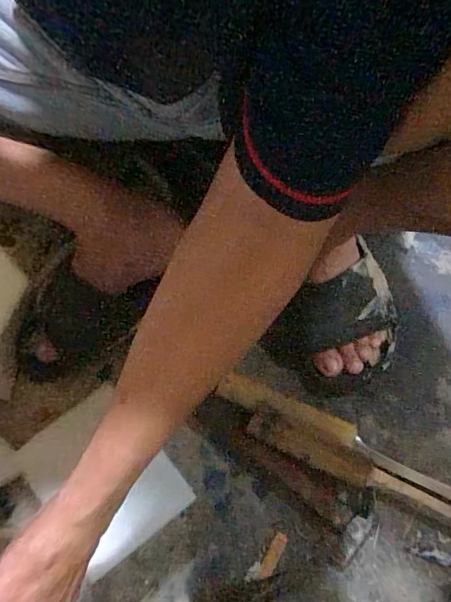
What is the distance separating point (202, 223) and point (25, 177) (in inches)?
11.06

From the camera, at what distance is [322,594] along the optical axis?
42.7 centimetres

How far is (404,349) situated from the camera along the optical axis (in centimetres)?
53.2

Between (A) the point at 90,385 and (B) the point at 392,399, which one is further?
(A) the point at 90,385

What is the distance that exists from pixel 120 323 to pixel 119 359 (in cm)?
4.2

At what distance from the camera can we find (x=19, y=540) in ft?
1.032

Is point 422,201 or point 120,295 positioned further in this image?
point 120,295

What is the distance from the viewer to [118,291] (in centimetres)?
55.6

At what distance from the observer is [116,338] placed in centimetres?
56.9

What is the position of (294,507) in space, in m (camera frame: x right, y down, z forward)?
(0.071, 0.213, 0.464)

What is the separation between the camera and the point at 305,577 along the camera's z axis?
1.428 feet

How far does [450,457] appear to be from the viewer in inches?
18.42

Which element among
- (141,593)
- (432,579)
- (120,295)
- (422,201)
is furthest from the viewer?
(120,295)

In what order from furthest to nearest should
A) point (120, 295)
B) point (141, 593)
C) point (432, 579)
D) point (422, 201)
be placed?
point (120, 295), point (141, 593), point (432, 579), point (422, 201)

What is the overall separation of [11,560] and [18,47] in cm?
40.3

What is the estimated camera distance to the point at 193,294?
12.06 inches

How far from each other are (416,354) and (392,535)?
206 mm

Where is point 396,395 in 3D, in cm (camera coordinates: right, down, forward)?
(19.7, 10.9, 51.3)

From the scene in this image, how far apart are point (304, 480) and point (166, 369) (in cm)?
24.5

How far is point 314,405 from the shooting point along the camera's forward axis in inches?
19.54

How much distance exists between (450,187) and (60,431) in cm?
47.7

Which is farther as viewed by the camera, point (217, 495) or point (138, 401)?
point (217, 495)

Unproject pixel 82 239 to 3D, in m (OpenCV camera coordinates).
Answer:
(-0.144, -0.061, 0.542)
